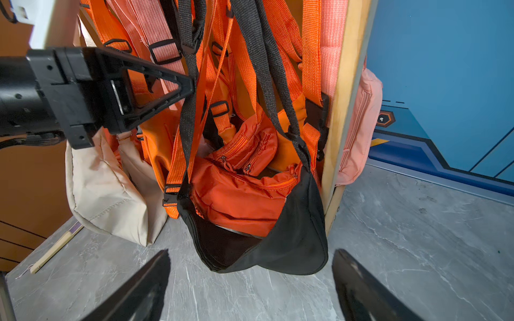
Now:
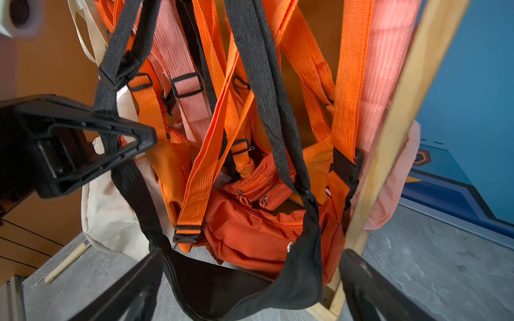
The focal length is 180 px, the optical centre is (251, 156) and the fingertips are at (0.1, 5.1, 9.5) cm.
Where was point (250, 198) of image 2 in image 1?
[233, 164]
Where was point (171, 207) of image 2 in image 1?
[158, 167]
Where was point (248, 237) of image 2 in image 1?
[235, 201]
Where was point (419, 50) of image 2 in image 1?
out of view
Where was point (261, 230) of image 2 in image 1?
[247, 191]
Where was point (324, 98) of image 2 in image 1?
[295, 56]
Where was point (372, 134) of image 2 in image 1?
[334, 78]
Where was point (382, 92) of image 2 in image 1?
[339, 34]
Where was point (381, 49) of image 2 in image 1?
out of view
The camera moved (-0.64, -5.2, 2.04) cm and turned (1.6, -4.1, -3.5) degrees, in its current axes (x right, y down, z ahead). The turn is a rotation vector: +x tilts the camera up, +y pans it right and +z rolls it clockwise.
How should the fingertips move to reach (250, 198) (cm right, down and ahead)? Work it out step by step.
Match in image 1: (233, 164)
Lens distortion: small, but non-square pixels can throw off triangulation
Depth by eye: about 35.4 cm
Right of the camera: about -0.3 cm
Down from the camera: about 7.6 cm
Offset = (right, down, depth) - fingertips = (-0.3, 7.6, 35.4) - (0.1, 5.1, 9.5) = (-0.4, 2.5, 25.9) cm
Between the fingers? no
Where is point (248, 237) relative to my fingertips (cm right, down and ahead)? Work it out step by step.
Match in image 1: (235, 201)
Lens distortion: small, but non-square pixels can throw off triangulation
Depth by eye: about 34.1 cm
Right of the camera: about -0.5 cm
Down from the camera: about 14.3 cm
Offset = (right, down, depth) - fingertips = (-0.5, 14.3, 34.1) - (0.1, 5.1, 9.5) = (-0.6, 9.2, 24.6) cm
Between the fingers? no
